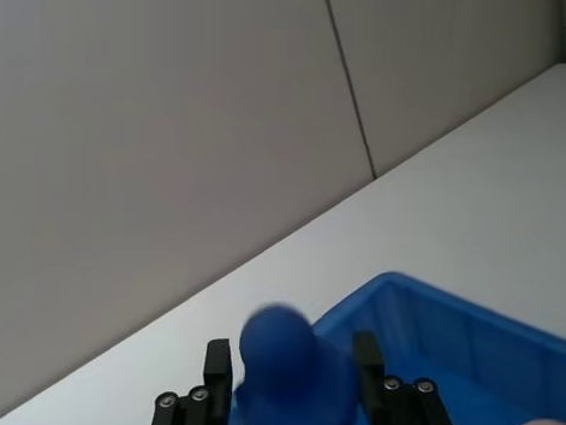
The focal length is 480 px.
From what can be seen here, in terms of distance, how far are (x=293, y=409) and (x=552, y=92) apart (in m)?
0.705

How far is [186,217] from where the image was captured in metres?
0.509

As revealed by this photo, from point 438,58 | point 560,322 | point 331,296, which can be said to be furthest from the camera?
point 438,58

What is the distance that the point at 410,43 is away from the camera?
61.6 cm

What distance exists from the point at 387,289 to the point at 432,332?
1.65 inches

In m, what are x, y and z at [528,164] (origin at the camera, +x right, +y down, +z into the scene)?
(0.286, -0.057, 0.559)

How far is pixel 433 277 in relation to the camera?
443mm

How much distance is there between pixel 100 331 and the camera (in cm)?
48.2

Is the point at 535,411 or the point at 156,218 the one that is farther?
the point at 156,218

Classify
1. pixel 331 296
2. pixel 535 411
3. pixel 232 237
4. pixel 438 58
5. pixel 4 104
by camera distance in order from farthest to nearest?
pixel 438 58 → pixel 232 237 → pixel 331 296 → pixel 4 104 → pixel 535 411

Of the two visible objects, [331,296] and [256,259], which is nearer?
[331,296]

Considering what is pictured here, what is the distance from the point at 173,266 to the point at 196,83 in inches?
7.71

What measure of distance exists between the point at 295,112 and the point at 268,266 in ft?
0.594

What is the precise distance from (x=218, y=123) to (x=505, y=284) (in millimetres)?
317

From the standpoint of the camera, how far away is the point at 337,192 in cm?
61.7

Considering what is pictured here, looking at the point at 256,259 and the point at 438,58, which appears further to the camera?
the point at 438,58

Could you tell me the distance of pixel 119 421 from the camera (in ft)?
1.307

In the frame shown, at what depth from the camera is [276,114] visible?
1.777 ft

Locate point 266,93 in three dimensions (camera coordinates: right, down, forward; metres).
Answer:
(-0.019, -0.134, 0.528)

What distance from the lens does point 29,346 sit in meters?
0.448

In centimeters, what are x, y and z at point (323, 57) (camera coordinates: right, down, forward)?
(4.8, -18.4, 55.6)

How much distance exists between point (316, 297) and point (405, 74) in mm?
336

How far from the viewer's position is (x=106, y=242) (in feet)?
1.523
